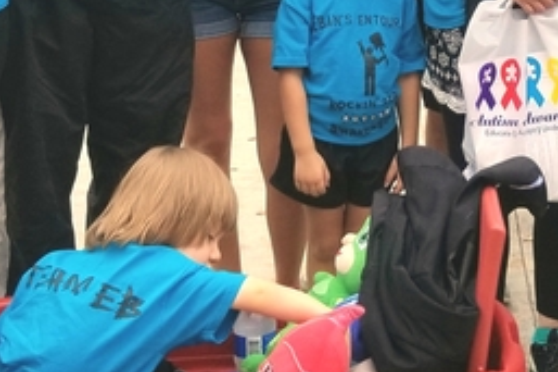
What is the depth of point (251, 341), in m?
2.94
